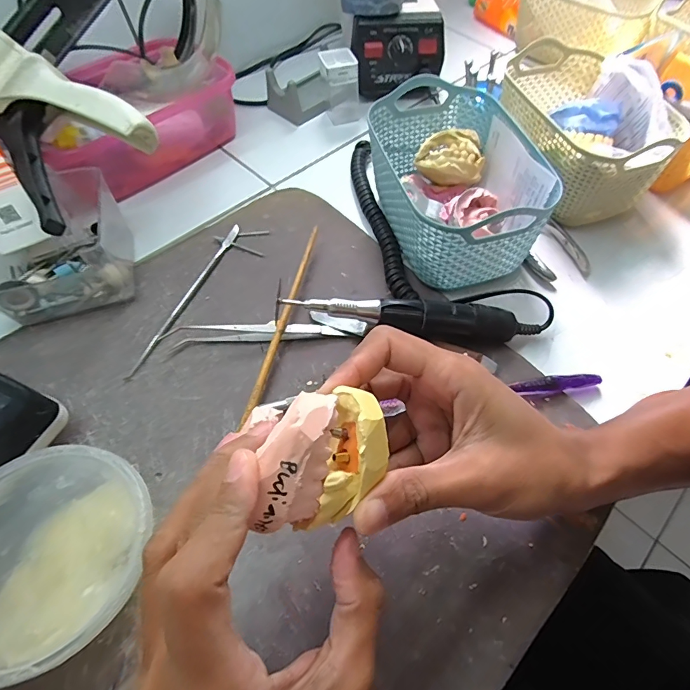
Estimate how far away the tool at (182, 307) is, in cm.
33.8
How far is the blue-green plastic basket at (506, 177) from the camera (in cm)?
36.4
